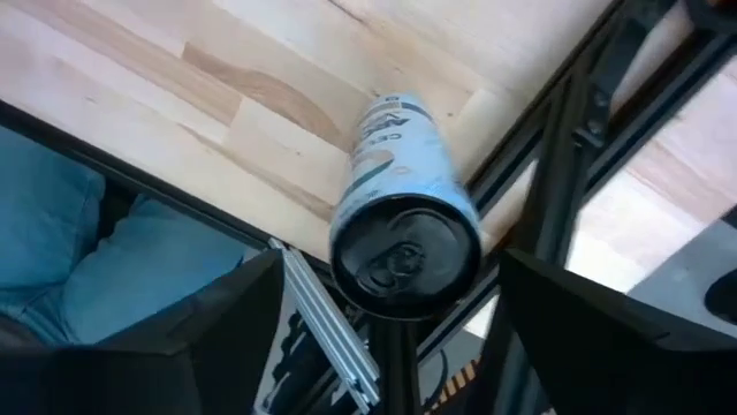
Say whether the can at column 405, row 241 is less than 1 centimeter from the pincer tips. Return JSON.
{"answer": false}

